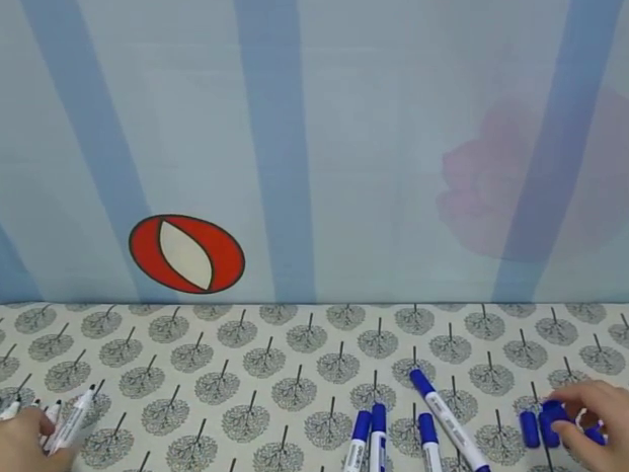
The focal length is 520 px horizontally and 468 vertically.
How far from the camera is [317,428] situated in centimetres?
52.8

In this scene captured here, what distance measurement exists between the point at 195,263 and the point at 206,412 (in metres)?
0.207

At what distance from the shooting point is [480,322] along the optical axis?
0.647 meters

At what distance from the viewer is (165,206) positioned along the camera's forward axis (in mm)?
622

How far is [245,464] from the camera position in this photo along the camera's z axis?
49.7cm

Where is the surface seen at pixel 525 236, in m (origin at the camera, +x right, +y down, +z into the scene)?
(0.250, 0.001, 0.612)

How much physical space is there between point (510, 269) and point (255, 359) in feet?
1.113

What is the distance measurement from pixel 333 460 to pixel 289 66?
1.376 feet

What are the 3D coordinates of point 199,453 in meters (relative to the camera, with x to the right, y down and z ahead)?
(-0.115, 0.240, 0.510)

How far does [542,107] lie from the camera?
1.669 feet

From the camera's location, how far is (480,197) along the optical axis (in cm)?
58.9

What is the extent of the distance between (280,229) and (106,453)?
31.7 cm

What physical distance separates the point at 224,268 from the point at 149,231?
10.0 cm

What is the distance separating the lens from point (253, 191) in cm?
59.4

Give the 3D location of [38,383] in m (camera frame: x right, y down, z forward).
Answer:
(-0.310, 0.184, 0.593)

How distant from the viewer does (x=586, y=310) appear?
0.660m

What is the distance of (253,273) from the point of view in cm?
67.0

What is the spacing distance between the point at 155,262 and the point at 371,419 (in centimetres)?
34.2
